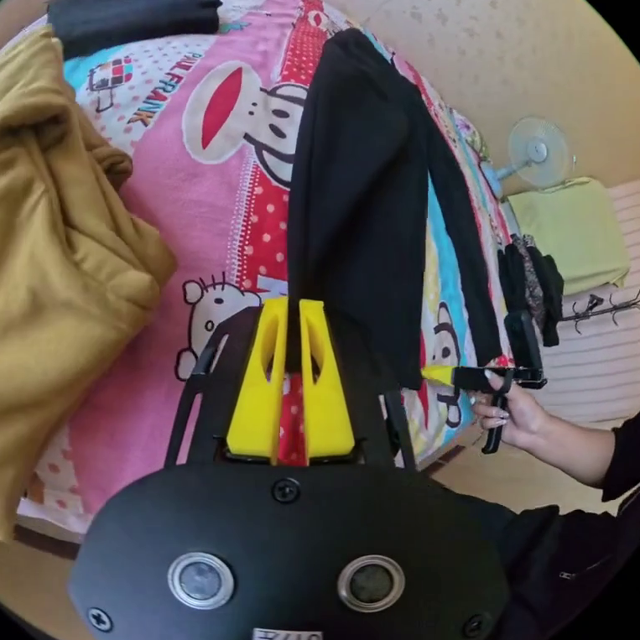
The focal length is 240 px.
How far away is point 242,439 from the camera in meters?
0.06

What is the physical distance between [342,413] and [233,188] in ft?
0.61

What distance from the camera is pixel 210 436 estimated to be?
0.200 ft

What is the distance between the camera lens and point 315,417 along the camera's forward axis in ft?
0.24

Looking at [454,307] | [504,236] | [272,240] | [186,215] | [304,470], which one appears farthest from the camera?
[504,236]

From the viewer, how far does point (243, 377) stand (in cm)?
8.0

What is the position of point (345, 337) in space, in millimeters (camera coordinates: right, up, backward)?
(11, -8, -101)

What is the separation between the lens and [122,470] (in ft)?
0.31

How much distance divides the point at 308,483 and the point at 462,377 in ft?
0.93

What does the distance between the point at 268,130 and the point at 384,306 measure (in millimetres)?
229

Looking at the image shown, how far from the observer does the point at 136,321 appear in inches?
2.98

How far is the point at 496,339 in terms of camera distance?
1.604 feet

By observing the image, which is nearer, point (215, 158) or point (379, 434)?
point (379, 434)

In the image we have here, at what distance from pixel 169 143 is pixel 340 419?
8.90 inches

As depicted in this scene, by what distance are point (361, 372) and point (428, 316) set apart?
26.2 cm

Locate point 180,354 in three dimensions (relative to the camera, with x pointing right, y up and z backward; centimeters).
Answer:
(-8.7, -2.3, -13.3)

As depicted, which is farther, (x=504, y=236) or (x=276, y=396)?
(x=504, y=236)

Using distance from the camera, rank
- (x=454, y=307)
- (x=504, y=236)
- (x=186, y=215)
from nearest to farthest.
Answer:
1. (x=186, y=215)
2. (x=454, y=307)
3. (x=504, y=236)

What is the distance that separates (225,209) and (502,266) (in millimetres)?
940

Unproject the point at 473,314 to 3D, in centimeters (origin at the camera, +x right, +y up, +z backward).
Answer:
(31.4, 0.7, -43.1)

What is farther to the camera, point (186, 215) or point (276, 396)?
point (186, 215)

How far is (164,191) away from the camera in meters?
0.14

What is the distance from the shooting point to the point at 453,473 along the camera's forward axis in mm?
1273
